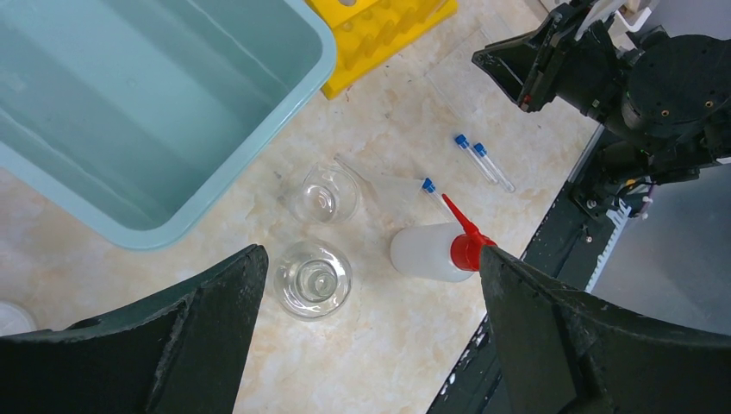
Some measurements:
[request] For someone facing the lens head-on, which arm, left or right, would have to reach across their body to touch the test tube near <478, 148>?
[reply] Right.
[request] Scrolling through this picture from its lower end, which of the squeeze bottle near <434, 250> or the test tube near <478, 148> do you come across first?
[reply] The squeeze bottle.
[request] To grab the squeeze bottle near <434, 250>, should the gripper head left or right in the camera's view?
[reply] Right.
